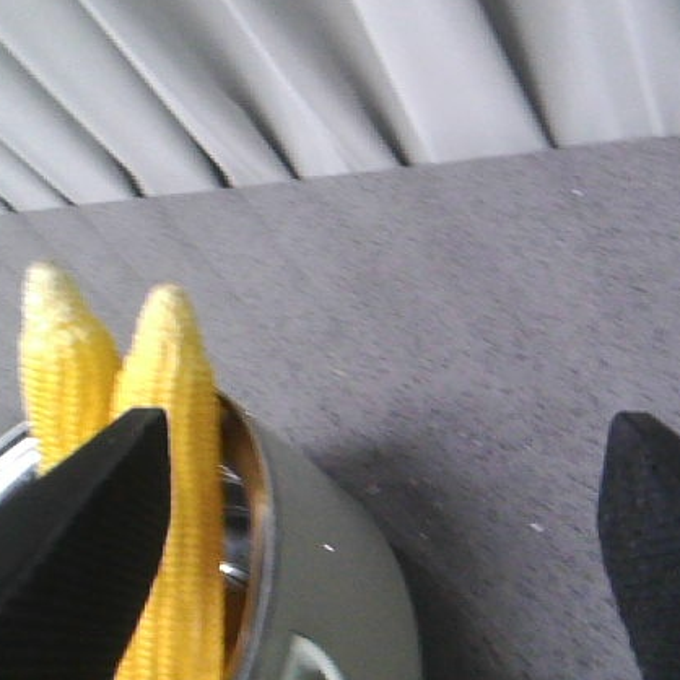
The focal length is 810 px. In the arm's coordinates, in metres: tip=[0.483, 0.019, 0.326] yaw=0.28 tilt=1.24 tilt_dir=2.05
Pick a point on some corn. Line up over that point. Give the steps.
Corn: pixel (176, 641)
Spot straight below the gripper: below the image
Offset right in the image ~ -0.176 m
Offset up in the image ~ 0.066 m
Image right, in the arm's axes = (cos(yaw), sin(yaw)) = (cos(0.28), sin(0.28)) = (0.961, 0.276)
Image up, in the arm's axes = (-sin(yaw), cos(yaw)) = (-0.276, 0.961)
Move = offset right * image right + offset up * image up = -0.176 * (0.961, 0.276) + 0.066 * (-0.276, 0.961) = (-0.187, 0.015) m
Target = tip + move = (0.483, 0.019) + (-0.187, 0.015) = (0.296, 0.034) m
Length of the move = sqrt((-0.187)**2 + 0.015**2) = 0.188 m
Lined up before moving (within 0.02 m)? 0.188 >= 0.02, so no
